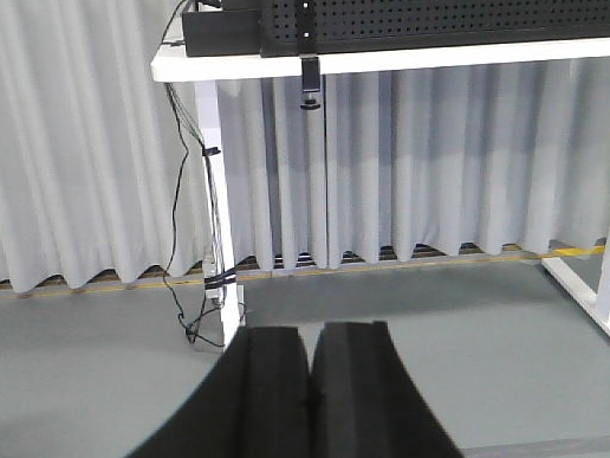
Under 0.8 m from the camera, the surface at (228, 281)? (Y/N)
N
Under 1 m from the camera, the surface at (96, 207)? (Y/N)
N
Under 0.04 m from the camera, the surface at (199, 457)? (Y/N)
N
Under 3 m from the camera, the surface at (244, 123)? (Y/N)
Y
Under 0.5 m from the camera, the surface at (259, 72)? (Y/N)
N
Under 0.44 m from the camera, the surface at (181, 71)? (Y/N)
N
